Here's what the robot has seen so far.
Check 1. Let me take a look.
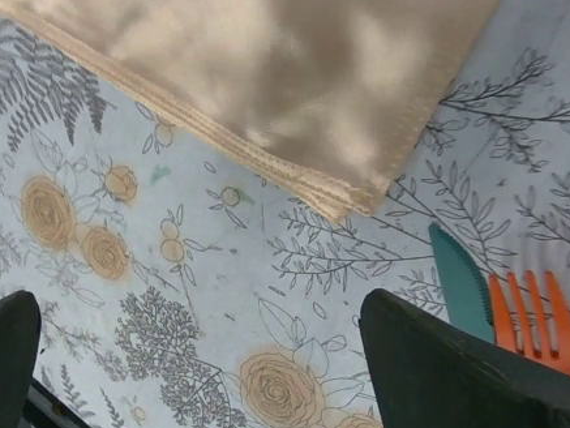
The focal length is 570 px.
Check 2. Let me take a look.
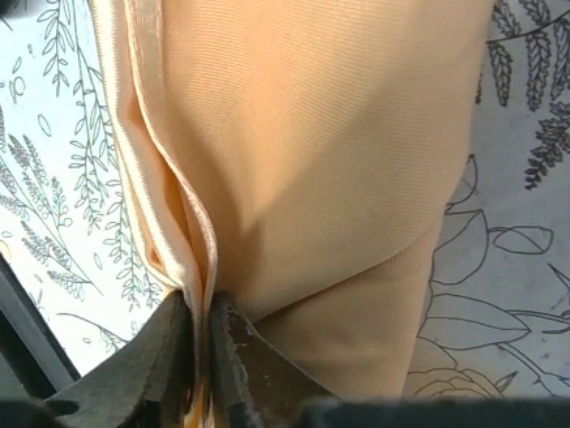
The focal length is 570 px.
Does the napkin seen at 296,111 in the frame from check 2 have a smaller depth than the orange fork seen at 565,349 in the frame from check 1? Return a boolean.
true
